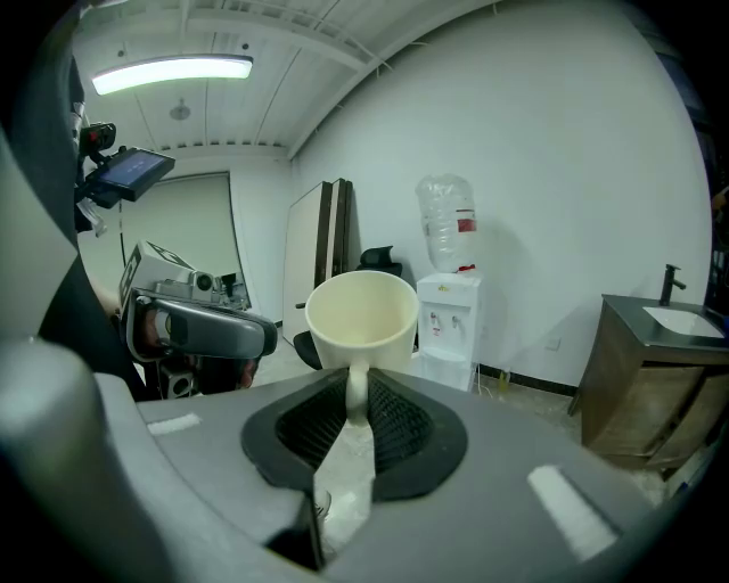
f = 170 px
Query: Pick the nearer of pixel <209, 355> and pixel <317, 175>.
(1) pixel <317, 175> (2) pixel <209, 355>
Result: (2) pixel <209, 355>
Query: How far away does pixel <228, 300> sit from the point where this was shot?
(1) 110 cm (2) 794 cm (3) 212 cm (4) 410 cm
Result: (3) 212 cm
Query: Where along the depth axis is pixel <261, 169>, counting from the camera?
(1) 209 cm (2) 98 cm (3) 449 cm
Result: (1) 209 cm
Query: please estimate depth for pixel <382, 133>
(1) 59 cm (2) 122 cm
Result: (2) 122 cm
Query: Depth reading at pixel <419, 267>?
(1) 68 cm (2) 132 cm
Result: (2) 132 cm
